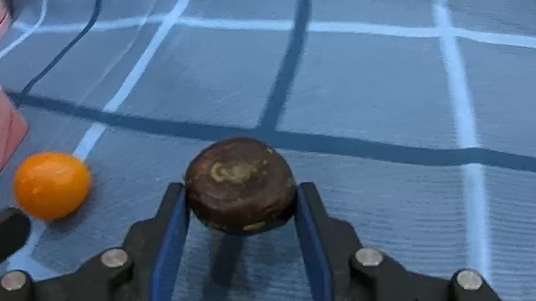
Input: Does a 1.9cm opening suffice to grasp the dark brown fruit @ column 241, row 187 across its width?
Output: no
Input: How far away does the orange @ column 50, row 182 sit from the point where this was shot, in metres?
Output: 0.15m
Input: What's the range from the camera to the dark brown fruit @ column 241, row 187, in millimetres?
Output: 111mm
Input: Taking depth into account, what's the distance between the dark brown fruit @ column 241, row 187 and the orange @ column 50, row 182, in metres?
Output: 0.10m
